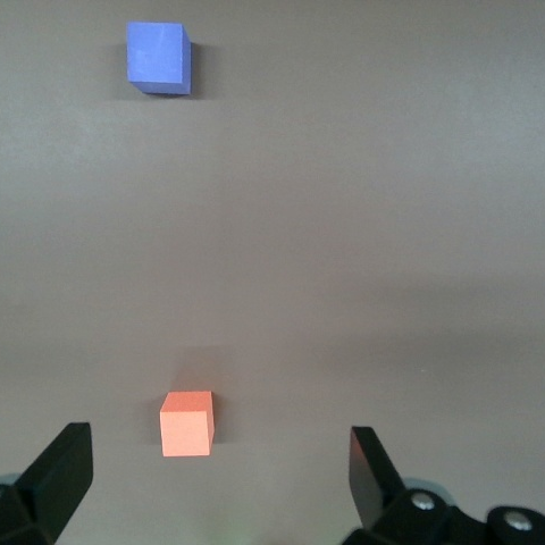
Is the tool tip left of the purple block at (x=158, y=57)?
nope
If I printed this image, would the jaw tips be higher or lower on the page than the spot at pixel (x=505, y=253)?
lower
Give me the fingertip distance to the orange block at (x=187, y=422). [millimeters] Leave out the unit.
426
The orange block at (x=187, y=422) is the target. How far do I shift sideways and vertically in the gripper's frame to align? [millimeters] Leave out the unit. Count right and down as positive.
[-70, 176]
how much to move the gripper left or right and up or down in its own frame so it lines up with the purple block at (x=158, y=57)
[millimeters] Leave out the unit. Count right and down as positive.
[-89, -256]
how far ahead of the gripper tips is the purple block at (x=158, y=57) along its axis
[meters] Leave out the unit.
0.340
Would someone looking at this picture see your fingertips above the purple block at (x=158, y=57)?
nope
